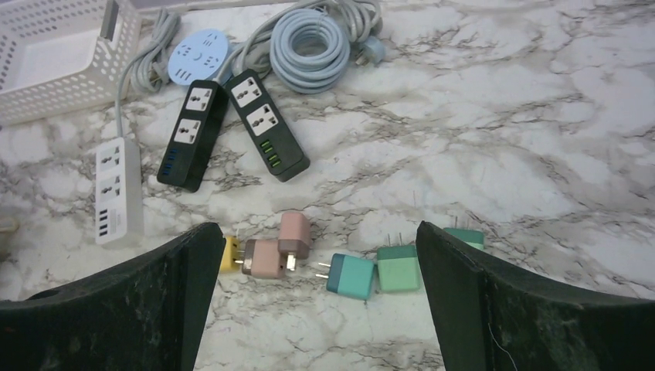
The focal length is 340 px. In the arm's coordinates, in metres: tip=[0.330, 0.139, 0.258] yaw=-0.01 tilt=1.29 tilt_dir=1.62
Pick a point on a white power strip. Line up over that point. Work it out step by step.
White power strip: at (119, 200)
Going straight down, the gripper lands at: (375, 292)
Error right in the picture: about -0.336 m
Error up in the picture: about 0.126 m
Picture right, in the arm's axes = (cos(yaw), sin(yaw)) = (cos(-0.01), sin(-0.01)) = (1.000, -0.010)
Picture up, in the arm's axes = (-sin(yaw), cos(yaw)) = (0.010, 1.000)
Move = error right * picture right + error up * picture up = -0.336 * (1.000, -0.010) + 0.126 * (0.010, 1.000) = (-0.335, 0.129) m
New position = tip + move = (0.330, 0.139) + (-0.335, 0.129) = (-0.005, 0.268) m
Distance to move = sqrt((-0.335)^2 + 0.129^2) = 0.359 m
Lined up to begin with (within 0.02 m)? 0.359 >= 0.02, so no
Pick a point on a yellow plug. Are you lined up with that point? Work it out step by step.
Yellow plug: at (232, 266)
Going straight down, the gripper lands at: (375, 292)
Error right in the picture: about -0.162 m
Error up in the picture: about 0.032 m
Picture right, in the arm's axes = (cos(yaw), sin(yaw)) = (cos(-0.01), sin(-0.01)) = (1.000, -0.010)
Picture up, in the arm's axes = (-sin(yaw), cos(yaw)) = (0.010, 1.000)
Move = error right * picture right + error up * picture up = -0.162 * (1.000, -0.010) + 0.032 * (0.010, 1.000) = (-0.162, 0.034) m
New position = tip + move = (0.330, 0.139) + (-0.162, 0.034) = (0.168, 0.173) m
Distance to move = sqrt((-0.162)^2 + 0.034^2) = 0.166 m
Lined up (within 0.02 m)? 0.166 >= 0.02, so no
